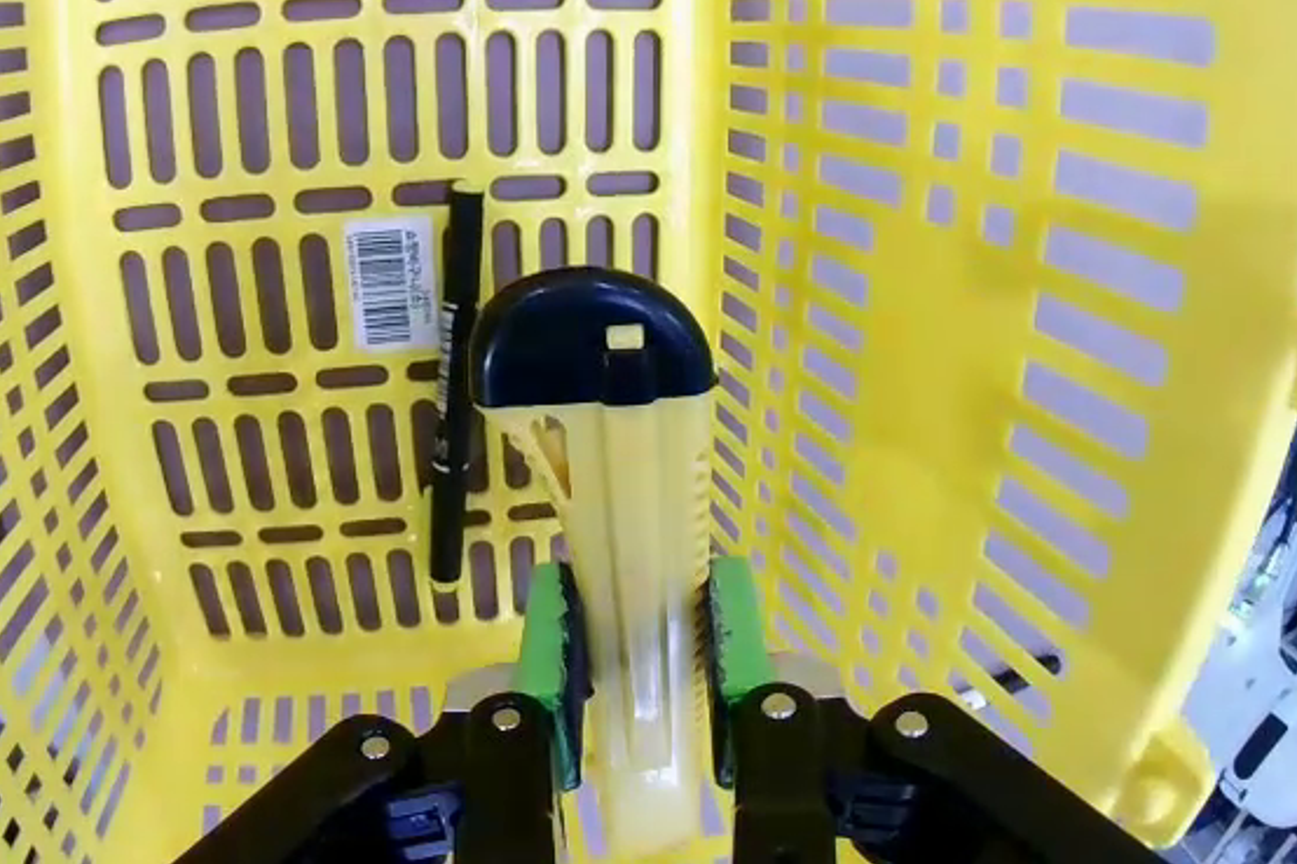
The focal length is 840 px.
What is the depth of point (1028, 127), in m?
0.130
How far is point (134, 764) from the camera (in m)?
0.219
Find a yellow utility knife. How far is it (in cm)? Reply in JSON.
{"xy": [616, 492], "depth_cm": 12.6}
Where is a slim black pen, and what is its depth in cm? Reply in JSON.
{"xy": [448, 385], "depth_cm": 24.6}
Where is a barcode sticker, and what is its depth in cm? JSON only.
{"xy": [394, 279], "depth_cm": 23.5}
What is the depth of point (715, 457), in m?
0.274
